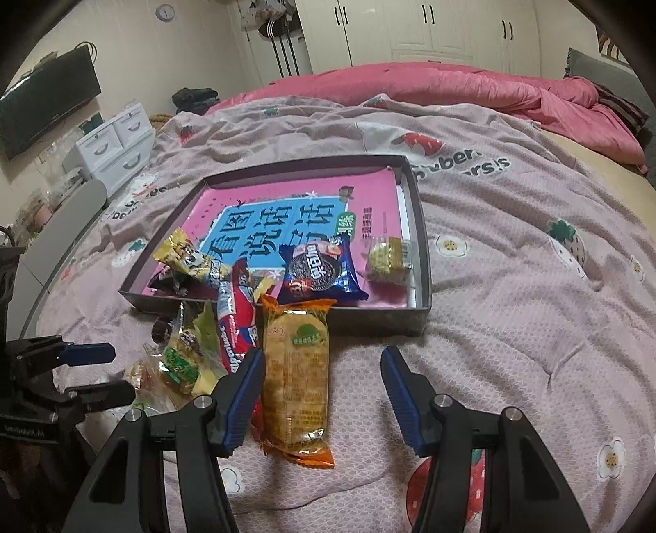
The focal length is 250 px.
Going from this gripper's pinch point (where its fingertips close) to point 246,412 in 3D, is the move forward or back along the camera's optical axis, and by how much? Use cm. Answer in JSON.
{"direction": "back", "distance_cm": 4.6}

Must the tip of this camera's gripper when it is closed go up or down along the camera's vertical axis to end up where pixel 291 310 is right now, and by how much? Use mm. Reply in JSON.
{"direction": "up", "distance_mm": 23}

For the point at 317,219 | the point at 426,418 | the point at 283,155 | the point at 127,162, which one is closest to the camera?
the point at 426,418

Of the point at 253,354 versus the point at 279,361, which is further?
the point at 279,361

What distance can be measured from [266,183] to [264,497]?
36.0 cm

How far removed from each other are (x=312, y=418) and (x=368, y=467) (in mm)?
46

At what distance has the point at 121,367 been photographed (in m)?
0.185

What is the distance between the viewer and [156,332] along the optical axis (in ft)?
0.612

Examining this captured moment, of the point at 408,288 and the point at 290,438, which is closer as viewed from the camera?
the point at 290,438

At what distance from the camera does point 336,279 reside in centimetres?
17.4

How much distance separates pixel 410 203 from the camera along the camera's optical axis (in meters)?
0.240

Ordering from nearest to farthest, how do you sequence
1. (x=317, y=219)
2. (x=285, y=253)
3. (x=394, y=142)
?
1. (x=285, y=253)
2. (x=317, y=219)
3. (x=394, y=142)

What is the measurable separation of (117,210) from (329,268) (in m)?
0.517

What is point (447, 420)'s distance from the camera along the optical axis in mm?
63

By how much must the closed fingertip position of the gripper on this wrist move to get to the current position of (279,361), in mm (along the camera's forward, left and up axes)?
(4, 26, -4)

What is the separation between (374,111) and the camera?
0.438 meters

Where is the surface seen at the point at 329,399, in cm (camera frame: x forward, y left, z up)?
(15.0, -0.3, -7.2)

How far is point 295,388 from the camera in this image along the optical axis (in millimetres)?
129

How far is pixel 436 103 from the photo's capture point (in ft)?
1.642

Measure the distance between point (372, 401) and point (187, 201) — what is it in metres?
0.346

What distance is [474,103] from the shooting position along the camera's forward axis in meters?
0.483

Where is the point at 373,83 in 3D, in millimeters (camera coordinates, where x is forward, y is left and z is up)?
(503, -129, 544)

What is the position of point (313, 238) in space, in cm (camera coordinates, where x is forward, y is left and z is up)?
(24.4, 1.2, 4.8)

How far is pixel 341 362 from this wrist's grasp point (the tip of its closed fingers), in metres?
0.039

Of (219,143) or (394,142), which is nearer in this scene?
(394,142)

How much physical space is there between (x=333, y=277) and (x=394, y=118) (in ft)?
1.258

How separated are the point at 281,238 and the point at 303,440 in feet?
0.620
